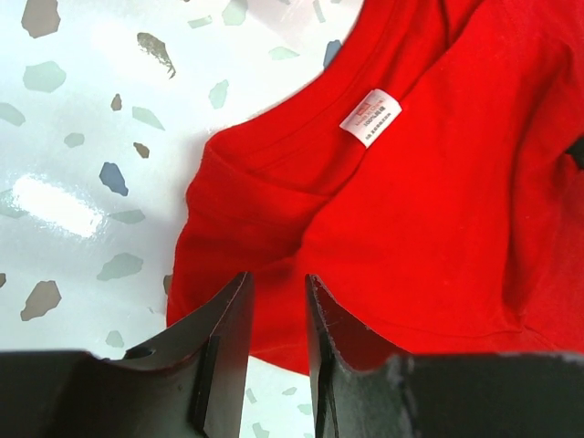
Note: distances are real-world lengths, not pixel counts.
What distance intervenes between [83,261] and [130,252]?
2.0 centimetres

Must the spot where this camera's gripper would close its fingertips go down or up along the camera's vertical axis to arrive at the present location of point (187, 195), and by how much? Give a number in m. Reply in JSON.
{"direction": "up", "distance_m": 0.036}

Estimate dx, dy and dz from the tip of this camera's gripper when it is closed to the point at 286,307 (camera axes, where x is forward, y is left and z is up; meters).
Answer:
(0.035, -0.003, -0.020)

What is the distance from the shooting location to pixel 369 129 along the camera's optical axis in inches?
6.82

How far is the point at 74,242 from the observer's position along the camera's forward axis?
156 mm

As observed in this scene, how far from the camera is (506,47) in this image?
0.20 meters

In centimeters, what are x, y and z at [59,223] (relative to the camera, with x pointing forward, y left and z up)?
(15.2, 10.3, 0.0)

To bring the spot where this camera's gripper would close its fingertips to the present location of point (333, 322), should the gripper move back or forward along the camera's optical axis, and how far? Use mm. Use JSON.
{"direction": "back", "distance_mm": 56}

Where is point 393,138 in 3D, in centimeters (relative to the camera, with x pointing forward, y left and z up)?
(19.3, -5.2, 4.5)

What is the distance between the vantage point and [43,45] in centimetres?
13.8

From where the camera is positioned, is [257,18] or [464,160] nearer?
[257,18]

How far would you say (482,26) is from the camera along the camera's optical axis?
0.642 feet

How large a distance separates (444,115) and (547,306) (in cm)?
17.8

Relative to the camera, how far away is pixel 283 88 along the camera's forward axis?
0.17 m

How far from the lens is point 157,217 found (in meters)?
0.17

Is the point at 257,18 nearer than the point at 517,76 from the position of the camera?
Yes

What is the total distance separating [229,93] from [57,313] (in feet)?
0.42

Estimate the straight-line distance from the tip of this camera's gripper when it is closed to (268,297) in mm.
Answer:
35

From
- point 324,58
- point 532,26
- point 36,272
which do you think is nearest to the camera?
point 36,272

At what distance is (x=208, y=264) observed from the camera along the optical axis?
168mm

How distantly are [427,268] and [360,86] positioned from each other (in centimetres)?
11.6

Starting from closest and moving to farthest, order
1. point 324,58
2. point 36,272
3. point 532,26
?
point 36,272 → point 324,58 → point 532,26

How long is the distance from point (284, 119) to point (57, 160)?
101 millimetres

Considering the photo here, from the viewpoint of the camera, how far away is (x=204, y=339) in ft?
0.26

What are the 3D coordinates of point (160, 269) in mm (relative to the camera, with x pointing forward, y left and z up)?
(171, 66, -23)

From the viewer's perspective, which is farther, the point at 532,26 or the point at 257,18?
the point at 532,26
